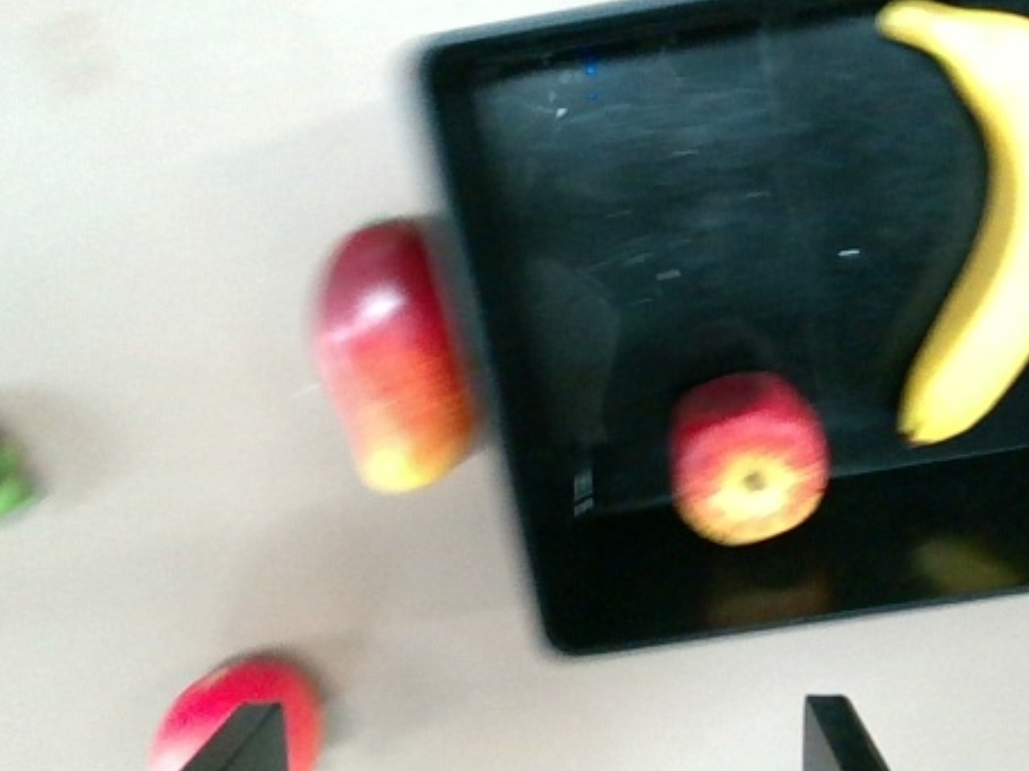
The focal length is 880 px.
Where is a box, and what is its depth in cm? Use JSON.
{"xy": [706, 184], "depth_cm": 38.4}
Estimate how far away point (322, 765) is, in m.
0.504
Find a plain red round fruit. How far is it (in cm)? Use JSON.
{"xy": [249, 681], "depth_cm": 44.5}
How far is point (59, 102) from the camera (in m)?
0.368
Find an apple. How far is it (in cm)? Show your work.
Pixel: (747, 439)
Opposite edges: (739, 373), (758, 539)
Size in pixels = √((758 − 739)² + (539 − 373)²) = 167 px
True size ≈ 7.7 cm
Distance from the camera = focal length × true size / size in pixels = 880 × 7.7 / 167 = 40.6 cm
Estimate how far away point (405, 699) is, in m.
0.488
